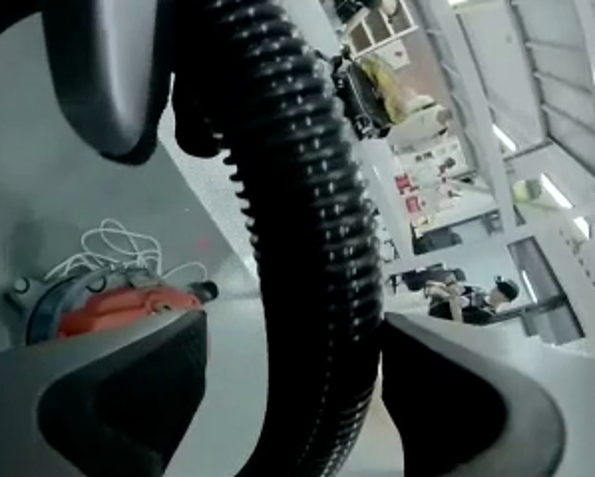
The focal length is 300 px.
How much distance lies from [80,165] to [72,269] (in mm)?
334

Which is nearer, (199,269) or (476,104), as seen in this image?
(476,104)

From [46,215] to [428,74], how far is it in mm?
6473

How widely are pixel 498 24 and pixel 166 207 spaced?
463.5cm

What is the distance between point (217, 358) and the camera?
1.220 metres

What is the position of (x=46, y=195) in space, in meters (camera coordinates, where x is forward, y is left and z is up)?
(0.735, 0.738, 0.090)

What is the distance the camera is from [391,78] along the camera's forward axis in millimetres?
871

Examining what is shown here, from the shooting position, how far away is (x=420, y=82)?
5324 mm

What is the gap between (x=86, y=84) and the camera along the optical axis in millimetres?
58

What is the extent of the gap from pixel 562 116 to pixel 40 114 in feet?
6.751

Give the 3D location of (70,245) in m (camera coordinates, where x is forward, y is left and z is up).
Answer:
(0.789, 0.672, -0.050)

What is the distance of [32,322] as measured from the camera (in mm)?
556

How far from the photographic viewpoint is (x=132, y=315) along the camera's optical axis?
1.728 ft

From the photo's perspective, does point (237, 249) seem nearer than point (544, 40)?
No

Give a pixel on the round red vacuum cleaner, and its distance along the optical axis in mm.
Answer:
(116, 311), 510 mm

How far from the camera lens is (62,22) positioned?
0.051m

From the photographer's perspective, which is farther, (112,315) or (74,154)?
(74,154)

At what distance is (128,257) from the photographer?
955 millimetres
